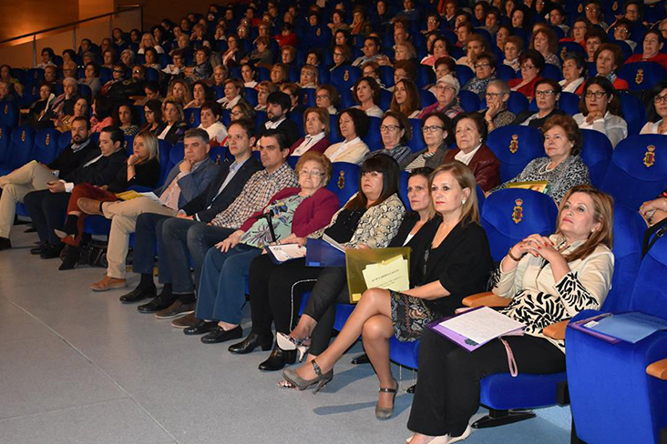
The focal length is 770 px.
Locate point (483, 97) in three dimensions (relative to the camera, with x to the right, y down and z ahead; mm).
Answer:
(1150, -955, 5901)

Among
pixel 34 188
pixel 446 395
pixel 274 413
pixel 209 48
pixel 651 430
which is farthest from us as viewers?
pixel 209 48

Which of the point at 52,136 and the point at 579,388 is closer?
the point at 579,388

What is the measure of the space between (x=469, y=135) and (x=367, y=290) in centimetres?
153

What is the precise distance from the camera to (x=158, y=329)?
4.10 meters

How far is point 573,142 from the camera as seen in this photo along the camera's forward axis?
3779mm

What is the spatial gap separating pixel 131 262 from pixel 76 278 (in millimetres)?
576

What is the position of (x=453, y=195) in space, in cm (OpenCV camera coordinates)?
(48, -11, 307)

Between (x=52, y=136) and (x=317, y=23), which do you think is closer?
(x=52, y=136)

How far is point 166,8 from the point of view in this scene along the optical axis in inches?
580

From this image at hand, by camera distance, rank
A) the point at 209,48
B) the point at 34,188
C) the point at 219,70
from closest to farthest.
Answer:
the point at 34,188
the point at 219,70
the point at 209,48

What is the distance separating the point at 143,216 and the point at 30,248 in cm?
186

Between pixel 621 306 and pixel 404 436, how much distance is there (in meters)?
0.89

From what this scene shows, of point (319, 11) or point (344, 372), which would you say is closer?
point (344, 372)

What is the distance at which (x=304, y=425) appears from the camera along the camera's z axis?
9.44 ft

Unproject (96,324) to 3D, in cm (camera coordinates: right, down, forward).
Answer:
(-128, 55, 415)

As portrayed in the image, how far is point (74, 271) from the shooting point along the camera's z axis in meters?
5.43

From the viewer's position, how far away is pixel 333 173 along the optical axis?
4.34 meters

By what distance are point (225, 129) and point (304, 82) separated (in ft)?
4.30

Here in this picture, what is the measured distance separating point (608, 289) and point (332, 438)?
1.09m

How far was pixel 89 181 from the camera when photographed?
6.03 meters

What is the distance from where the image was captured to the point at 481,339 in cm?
244

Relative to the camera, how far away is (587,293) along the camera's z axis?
251cm
